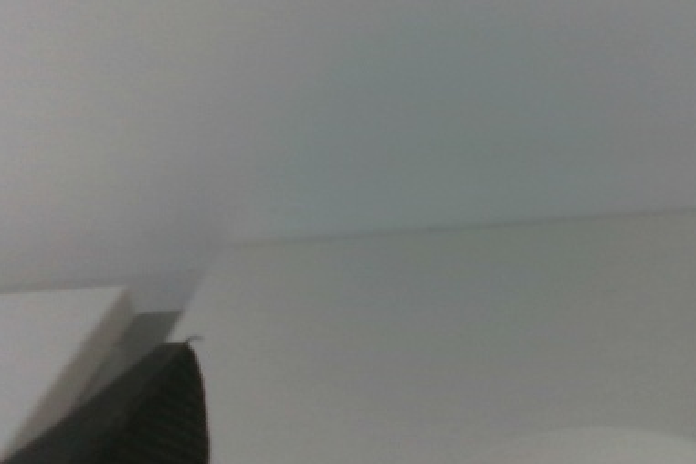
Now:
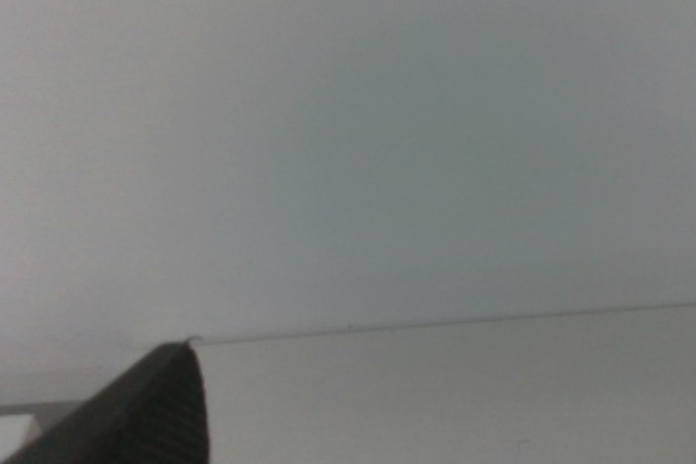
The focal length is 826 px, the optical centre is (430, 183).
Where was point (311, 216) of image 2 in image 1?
[390, 85]
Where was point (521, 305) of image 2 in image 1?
[601, 195]
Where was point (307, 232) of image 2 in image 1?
[386, 104]
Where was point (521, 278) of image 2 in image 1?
[600, 161]
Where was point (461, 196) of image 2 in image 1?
[536, 64]
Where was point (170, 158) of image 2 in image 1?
[261, 19]
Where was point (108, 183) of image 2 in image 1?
[204, 46]
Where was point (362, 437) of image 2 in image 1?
[436, 288]
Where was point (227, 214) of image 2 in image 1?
[311, 82]
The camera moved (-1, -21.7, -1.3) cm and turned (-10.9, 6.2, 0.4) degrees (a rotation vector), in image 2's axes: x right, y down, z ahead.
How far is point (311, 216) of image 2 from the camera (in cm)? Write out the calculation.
Match in image 1: (390, 85)
Lens distortion: small
With the camera's turn undone = (390, 85) rotated by (10.9, -6.2, -0.4) degrees = (294, -82)
Parallax in y = -82 - 216 = -298 px
Pixels from centre = -82 - 183 = -265 px
Depth = (focal length * move down - pixels from centre * move ahead) / parallax = (826 * (-21.7) - (-265) * (-1.3)) / (-298) = (-17924.2 - 344.5) / (-298) = -18268.7 / (-298) = 61.3 cm
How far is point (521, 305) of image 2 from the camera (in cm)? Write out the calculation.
Match in image 1: (601, 195)
Lens distortion: small
With the camera's turn undone = (601, 195) rotated by (10.9, -6.2, -0.4) degrees = (511, 36)
Parallax in y = 36 - 305 = -269 px
Pixels from centre = 36 - 183 = -147 px
Depth = (focal length * move down - pixels from centre * move ahead) / parallax = (826 * (-21.7) - (-147) * (-1.3)) / (-269) = (-17924.2 - 191.1) / (-269) = -18115.3 / (-269) = 67.3 cm
